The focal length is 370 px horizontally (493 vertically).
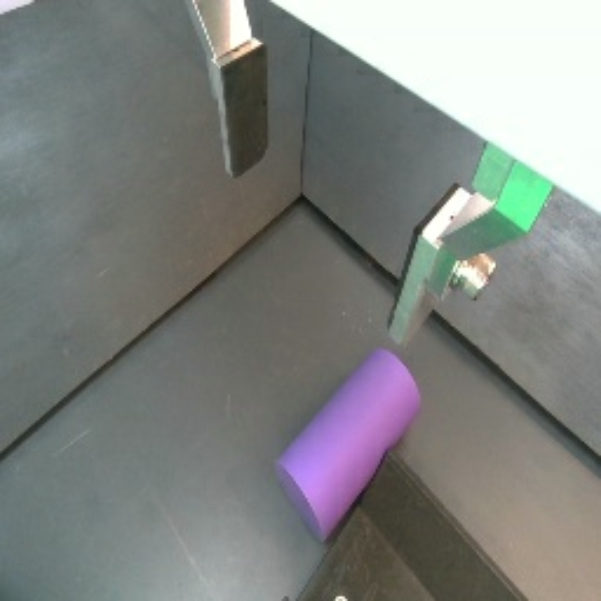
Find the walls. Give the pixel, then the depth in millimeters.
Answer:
(346,156), 382 millimeters

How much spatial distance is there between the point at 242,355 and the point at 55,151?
19.3 centimetres

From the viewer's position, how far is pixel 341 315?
1.131ft

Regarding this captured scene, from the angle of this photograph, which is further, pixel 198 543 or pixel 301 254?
pixel 301 254

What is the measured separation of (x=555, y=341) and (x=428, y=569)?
0.169 metres

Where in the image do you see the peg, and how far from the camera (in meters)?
(353,440), 0.240 meters

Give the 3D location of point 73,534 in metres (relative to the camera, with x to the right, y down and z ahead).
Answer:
(-0.155, 0.123, 0.257)

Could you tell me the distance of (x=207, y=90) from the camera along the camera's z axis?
34.7cm

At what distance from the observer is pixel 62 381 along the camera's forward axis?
0.295 metres

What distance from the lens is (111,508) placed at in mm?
265

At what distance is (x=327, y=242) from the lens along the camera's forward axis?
0.387 metres

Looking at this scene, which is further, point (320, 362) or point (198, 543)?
point (320, 362)

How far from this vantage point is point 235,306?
0.349 meters

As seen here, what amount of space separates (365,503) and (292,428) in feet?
0.230

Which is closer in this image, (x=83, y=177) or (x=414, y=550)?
(x=414, y=550)

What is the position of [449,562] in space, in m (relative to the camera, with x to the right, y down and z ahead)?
(0.098, 0.122, 0.228)

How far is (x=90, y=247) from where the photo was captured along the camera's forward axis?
0.989ft

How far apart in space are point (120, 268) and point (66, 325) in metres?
0.054

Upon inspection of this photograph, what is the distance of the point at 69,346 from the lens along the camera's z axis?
297mm
